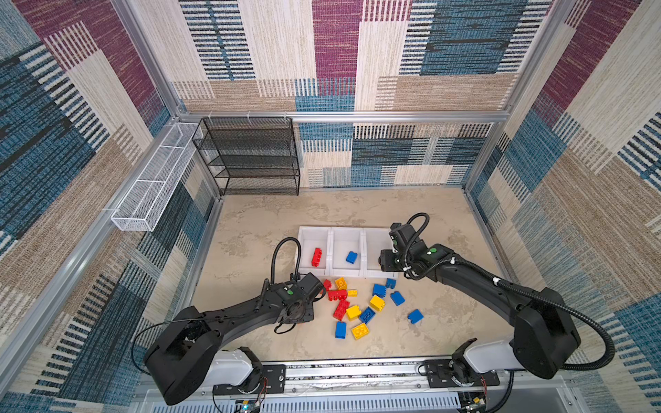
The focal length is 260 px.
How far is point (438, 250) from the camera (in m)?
0.621
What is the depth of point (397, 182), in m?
1.259
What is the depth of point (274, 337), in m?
0.826
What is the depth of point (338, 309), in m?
0.857
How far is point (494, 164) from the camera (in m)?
1.067
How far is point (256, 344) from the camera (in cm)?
81.2
